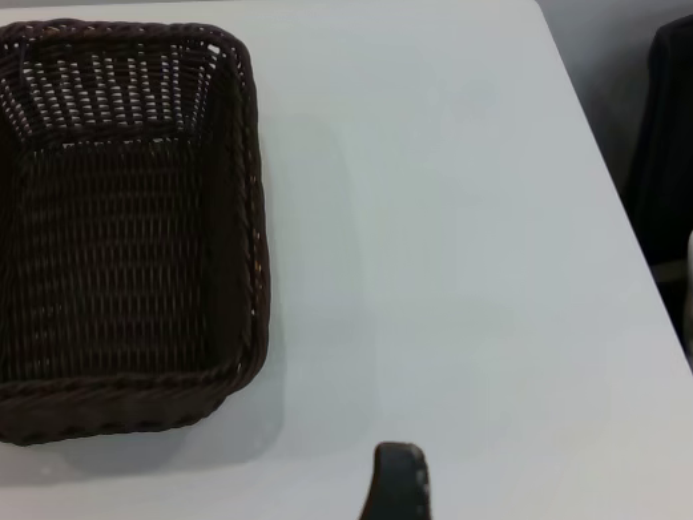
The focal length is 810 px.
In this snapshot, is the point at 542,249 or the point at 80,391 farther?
the point at 542,249

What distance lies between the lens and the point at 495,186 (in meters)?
0.615

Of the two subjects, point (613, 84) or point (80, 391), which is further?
point (613, 84)

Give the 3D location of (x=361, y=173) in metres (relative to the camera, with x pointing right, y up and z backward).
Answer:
(0.011, 0.065, -0.612)

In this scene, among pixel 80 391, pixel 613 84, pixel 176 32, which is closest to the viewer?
pixel 80 391

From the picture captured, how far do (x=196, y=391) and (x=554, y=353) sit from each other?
246 mm

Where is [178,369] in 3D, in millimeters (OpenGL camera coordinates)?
(-106, -69, -509)

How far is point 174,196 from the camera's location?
0.588m

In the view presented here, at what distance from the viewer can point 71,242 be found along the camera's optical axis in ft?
1.834

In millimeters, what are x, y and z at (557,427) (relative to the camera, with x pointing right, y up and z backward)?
(131, -104, -506)

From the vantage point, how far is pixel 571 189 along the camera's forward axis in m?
0.620

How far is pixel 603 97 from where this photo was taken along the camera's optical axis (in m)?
0.980

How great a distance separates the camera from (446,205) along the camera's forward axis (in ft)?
1.971

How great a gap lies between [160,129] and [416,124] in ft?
0.656

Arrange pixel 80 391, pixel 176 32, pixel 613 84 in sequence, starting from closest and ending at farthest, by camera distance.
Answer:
pixel 80 391 → pixel 176 32 → pixel 613 84

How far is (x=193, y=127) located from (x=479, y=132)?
0.223m

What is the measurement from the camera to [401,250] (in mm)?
575

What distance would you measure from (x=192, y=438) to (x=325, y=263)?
0.153 m

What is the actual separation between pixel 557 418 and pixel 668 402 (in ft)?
0.243

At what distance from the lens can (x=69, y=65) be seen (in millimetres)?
575

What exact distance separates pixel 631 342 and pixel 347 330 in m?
0.189

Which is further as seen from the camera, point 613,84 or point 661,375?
point 613,84

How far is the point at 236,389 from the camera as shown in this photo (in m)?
0.424
